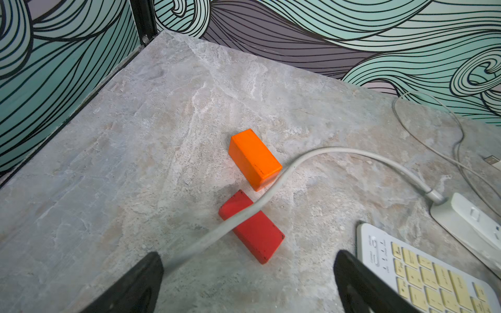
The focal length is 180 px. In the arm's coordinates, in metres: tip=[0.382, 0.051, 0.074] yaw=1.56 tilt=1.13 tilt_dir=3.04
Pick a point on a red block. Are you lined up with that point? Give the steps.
Red block: at (252, 226)
Spot straight below the gripper: (232, 274)
Error right in the image ≈ 0.016 m
Error up in the image ≈ 0.035 m
Image right, in the arm's axes = (cos(yaw), sin(yaw)) = (cos(1.56), sin(1.56)) = (0.011, 1.000)
Image up, in the arm's axes = (-sin(yaw), cos(yaw)) = (-1.000, 0.011)
Move = error right × image right + error up × image up = 0.016 × (0.011, 1.000) + 0.035 × (-1.000, 0.011) = (-0.035, 0.016) m
Goal = tip + move = (0.382, 0.051) + (-0.035, 0.016) = (0.347, 0.067) m
Length of the move = √((-0.035)² + 0.016²) = 0.038 m
Lined up (within 0.02 m)? 0.038 ≥ 0.02, so no
